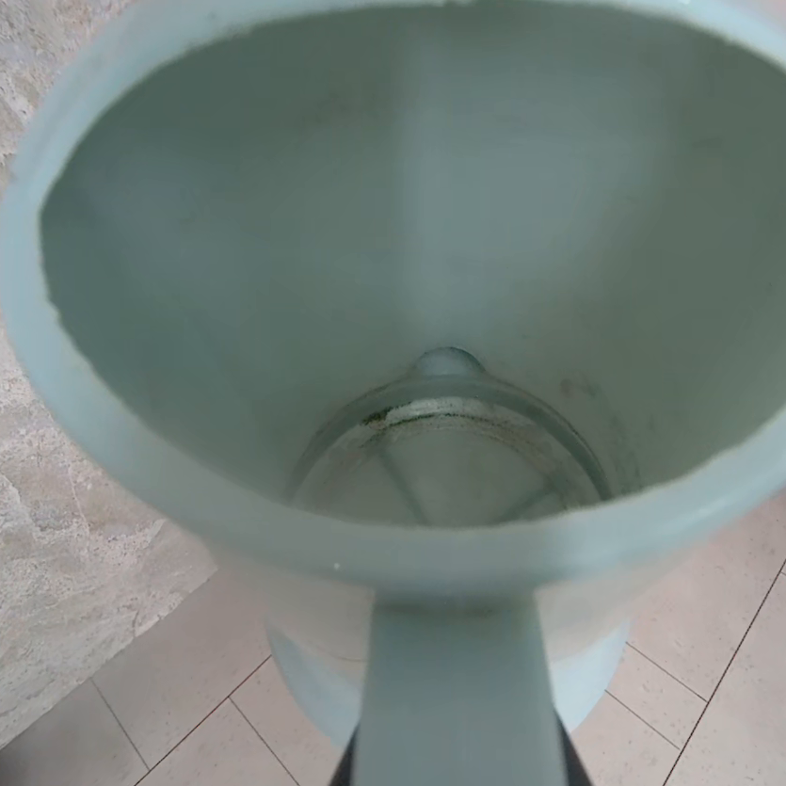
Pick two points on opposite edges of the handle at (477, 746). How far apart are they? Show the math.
True size ≈ 1.8 cm
Opposite edges: (356, 746), (561, 746)
Size in the image = 561 - 356 = 205 px
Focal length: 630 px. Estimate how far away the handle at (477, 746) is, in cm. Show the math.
Distance = focal length × true size / size in the image = 630 × 1.8 / 205 = 5.5 cm
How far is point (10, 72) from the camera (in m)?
0.262
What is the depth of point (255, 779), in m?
0.411
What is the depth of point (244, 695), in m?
0.450
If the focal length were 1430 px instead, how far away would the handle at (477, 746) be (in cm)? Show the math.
Distance = focal length × true size / size in the image = 1430 × 1.8 / 205 = 12.6 cm
